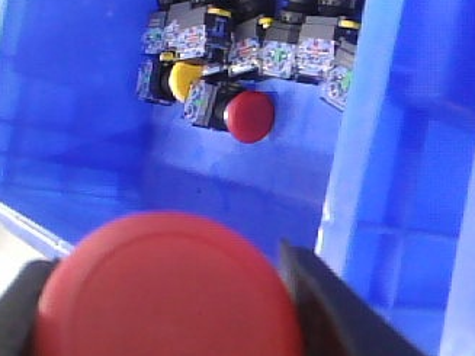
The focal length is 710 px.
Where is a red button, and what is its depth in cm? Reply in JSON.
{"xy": [169, 346], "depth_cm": 9.6}
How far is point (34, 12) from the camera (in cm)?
59.8
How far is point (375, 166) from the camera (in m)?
0.230
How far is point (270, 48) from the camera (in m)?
0.493
